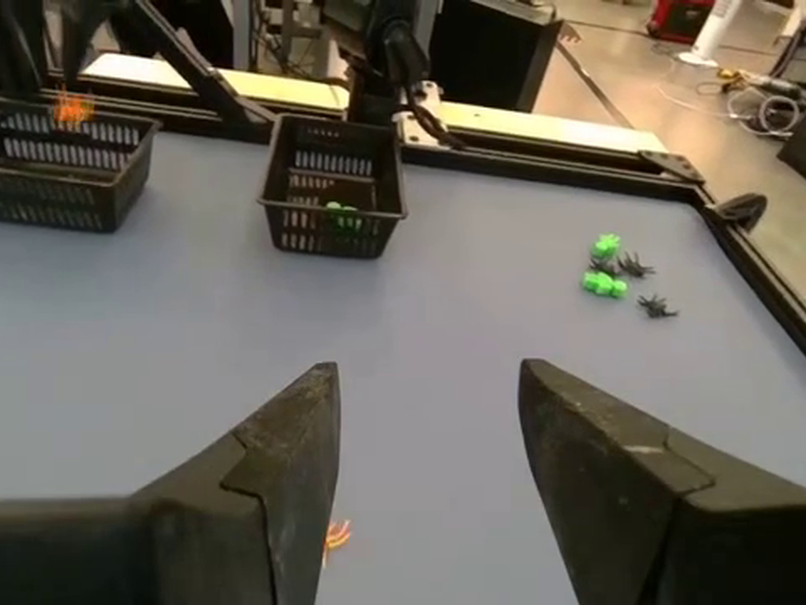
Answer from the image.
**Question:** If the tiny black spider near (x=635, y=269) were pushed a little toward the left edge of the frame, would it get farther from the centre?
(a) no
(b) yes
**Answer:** a

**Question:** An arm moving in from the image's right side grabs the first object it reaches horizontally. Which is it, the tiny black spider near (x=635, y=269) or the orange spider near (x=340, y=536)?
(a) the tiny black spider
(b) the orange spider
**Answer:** a

